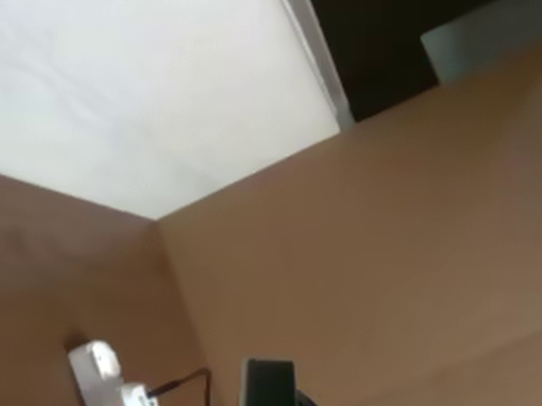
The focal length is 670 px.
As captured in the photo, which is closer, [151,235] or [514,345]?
[514,345]

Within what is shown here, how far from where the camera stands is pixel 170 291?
1.106 metres

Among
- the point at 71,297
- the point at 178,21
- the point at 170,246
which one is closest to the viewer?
the point at 178,21

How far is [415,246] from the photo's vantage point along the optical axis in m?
1.042

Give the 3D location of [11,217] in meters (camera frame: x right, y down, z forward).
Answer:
(-0.285, 0.016, 0.730)

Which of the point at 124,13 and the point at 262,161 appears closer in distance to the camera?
the point at 124,13

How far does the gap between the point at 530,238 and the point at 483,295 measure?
0.360 ft

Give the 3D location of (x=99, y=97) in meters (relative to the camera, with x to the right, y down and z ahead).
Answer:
(-0.168, -0.102, 0.665)

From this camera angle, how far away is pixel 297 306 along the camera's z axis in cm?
107.9

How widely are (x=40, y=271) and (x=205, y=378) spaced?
1.405ft

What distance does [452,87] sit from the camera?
1066mm

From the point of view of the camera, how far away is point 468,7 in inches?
38.51

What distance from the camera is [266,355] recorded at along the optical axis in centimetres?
108.2

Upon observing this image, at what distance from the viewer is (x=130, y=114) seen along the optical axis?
73.0 centimetres

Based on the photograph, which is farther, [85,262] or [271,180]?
[271,180]

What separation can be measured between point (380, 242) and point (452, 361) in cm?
21.3

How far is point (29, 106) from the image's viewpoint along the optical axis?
0.626 metres

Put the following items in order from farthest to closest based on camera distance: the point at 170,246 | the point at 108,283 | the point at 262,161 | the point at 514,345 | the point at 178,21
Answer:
the point at 170,246 > the point at 262,161 > the point at 514,345 > the point at 108,283 > the point at 178,21

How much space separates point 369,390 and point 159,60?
0.628 m

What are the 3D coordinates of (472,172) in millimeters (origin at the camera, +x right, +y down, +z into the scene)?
(308, -45, 1036)

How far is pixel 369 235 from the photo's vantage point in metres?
1.064

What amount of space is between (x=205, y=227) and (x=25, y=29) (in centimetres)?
66.0

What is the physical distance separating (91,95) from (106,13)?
13.2 centimetres
